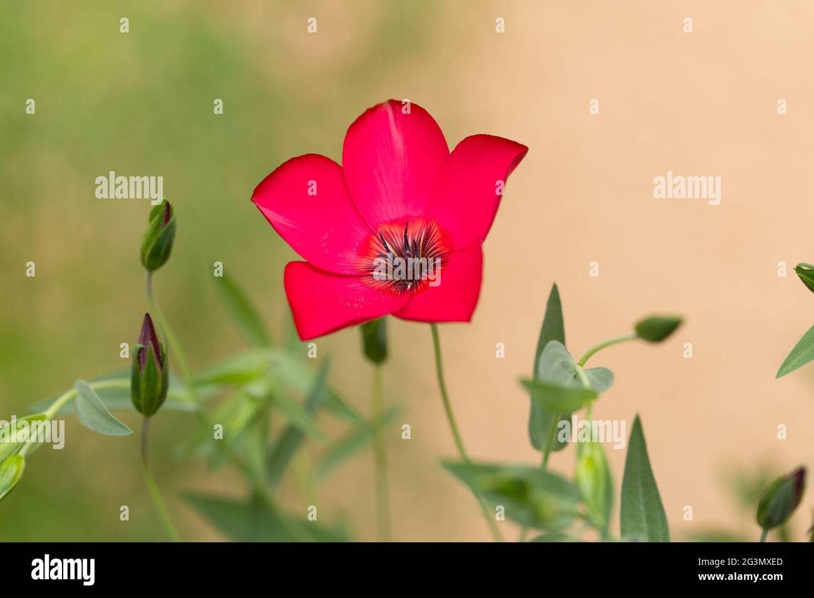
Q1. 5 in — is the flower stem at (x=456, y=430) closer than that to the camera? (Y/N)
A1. N

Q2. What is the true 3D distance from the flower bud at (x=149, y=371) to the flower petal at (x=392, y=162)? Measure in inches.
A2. The flower bud at (x=149, y=371) and the flower petal at (x=392, y=162) are 1.7 in apart.

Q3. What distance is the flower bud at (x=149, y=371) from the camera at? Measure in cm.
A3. Measured from the camera, the flower bud at (x=149, y=371) is 15.0 cm away.

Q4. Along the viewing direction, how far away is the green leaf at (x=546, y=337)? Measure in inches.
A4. Looking through the camera, the green leaf at (x=546, y=337) is about 5.9 in away.

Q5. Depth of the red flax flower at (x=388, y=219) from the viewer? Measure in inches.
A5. From the viewpoint of this photo, the red flax flower at (x=388, y=219) is 6.6 in away.

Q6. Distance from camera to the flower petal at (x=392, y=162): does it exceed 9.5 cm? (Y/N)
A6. Y

